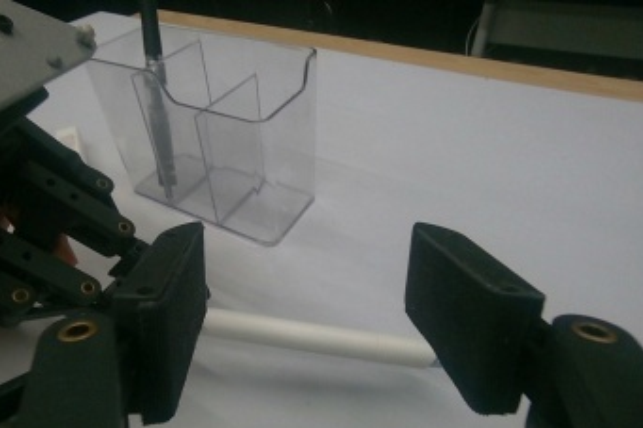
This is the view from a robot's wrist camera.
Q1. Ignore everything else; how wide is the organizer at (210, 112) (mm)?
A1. 134 millimeters

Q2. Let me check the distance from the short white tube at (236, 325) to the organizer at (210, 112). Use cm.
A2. 10.6 centimeters

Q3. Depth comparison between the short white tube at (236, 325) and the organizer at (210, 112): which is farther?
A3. the organizer

